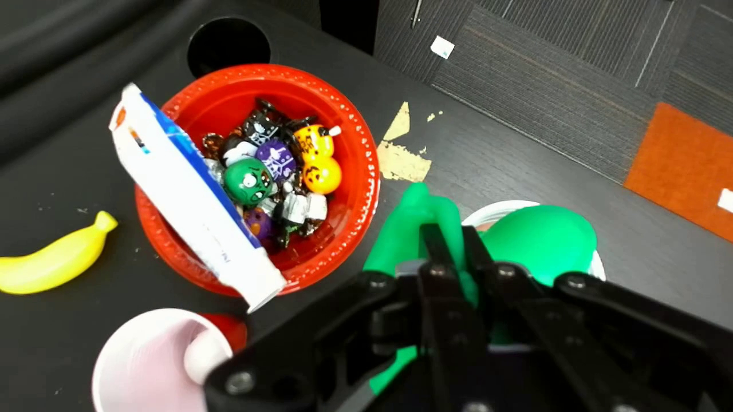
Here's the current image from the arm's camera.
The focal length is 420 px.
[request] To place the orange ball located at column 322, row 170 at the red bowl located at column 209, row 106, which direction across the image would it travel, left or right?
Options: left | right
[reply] left
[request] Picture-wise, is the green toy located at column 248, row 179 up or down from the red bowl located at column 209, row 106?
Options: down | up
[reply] down
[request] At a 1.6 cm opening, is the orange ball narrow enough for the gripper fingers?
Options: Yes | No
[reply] No
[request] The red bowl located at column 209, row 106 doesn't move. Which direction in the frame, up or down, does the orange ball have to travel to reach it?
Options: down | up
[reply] up
